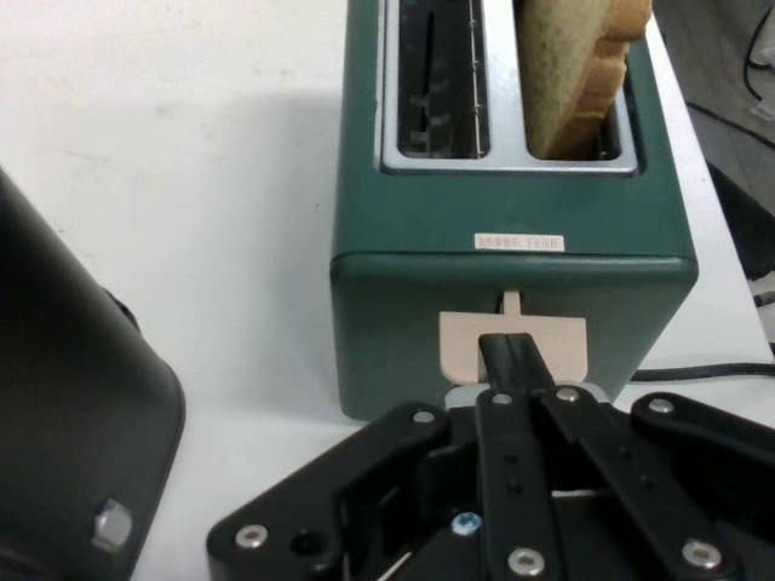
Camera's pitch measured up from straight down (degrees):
31
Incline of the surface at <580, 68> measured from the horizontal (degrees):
81
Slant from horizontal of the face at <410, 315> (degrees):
89
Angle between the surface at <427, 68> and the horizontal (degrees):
79
